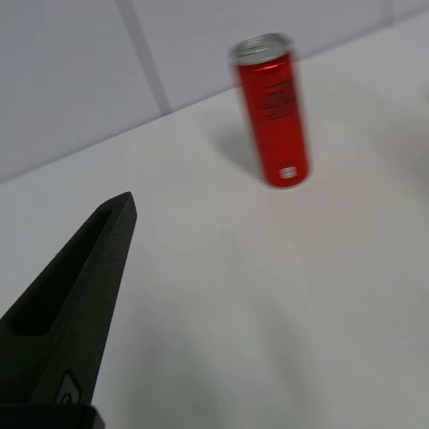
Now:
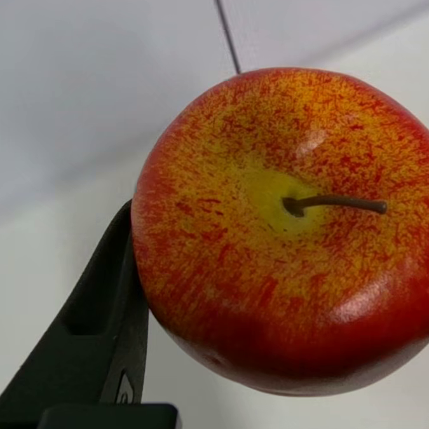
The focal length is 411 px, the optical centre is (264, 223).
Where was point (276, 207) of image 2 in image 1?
out of view
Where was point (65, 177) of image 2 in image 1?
[45, 150]
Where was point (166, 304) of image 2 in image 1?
on the gripper
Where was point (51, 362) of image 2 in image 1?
on the gripper
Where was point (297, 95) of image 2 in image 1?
out of view
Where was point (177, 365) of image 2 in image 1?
hidden
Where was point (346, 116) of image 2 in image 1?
out of view
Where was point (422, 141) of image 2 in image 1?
moved
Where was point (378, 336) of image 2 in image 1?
on the gripper
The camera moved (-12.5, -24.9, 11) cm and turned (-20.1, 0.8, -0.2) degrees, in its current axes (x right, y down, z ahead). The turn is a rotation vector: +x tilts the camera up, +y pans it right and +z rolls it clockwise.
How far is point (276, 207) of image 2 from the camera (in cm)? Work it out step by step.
Match in image 1: out of view, so can't triangulate
Estimated depth ≈ 8.1 cm
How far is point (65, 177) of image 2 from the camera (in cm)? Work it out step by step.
Match in image 1: (45, 150)
Lens distortion: small
With the camera's turn undone = (45, 150) rotated by (20.1, -0.8, 0.2) degrees = (7, -18)
Parallax in y = -18 - 177 = -195 px
Pixels from centre = -18 - 223 = -241 px
Depth = (focal length * move down - pixels from centre * move ahead) / parallax = (411 * (-24.9) - (-241) * 11) / (-195) = (-10233.9 - (-2651)) / (-195) = -7582.9 / (-195) = 38.9 cm
